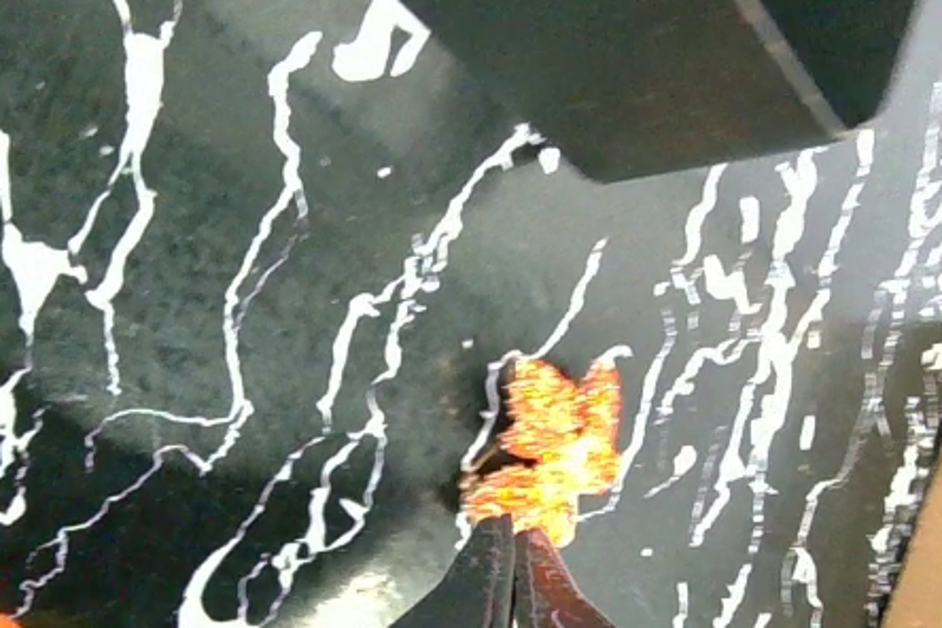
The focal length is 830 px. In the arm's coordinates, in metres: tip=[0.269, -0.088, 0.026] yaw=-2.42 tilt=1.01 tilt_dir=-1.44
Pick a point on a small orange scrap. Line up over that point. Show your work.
Small orange scrap: pixel (548, 440)
Going straight down, the gripper lands at: (449, 525)
Offset right in the image: about 0.020 m
Offset up in the image: about 0.017 m
Image right, in the arm's axes = (cos(yaw), sin(yaw)) = (cos(-2.42), sin(-2.42)) = (-0.751, -0.661)
Image up, in the arm's axes = (-sin(yaw), cos(yaw)) = (0.661, -0.751)
Move = offset right * image right + offset up * image up = 0.020 * (-0.751, -0.661) + 0.017 * (0.661, -0.751) = (-0.004, -0.026) m
Target = tip + move = (0.269, -0.088) + (-0.004, -0.026) = (0.265, -0.114) m
Distance to move = sqrt((-0.004)^2 + (-0.026)^2) = 0.026 m
Already lined up (within 0.02 m)? 0.026 >= 0.02, so no
